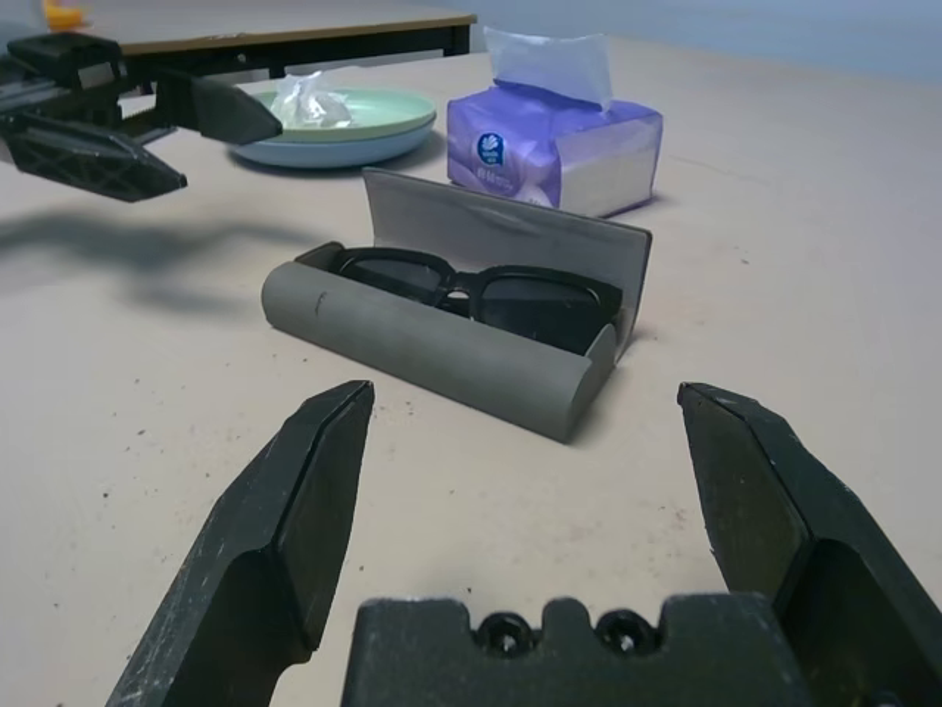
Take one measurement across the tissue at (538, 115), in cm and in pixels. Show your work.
Physical span ≈ 14.4 cm
Endpoints: (452, 101), (659, 136)
Span in pixels = √((659 − 452)² + (136 − 101)²) = 210 px
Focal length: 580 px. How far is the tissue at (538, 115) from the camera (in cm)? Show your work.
Distance from the camera = focal length × physical span ÷ span in pixels = 580 × 14.4 ÷ 210 = 39.8 cm
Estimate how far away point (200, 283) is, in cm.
30.0
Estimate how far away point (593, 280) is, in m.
0.261
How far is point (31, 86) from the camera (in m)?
0.280
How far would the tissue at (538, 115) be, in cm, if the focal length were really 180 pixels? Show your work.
Distance from the camera = focal length × physical span ÷ span in pixels = 180 × 14.4 ÷ 210 = 12.3 cm
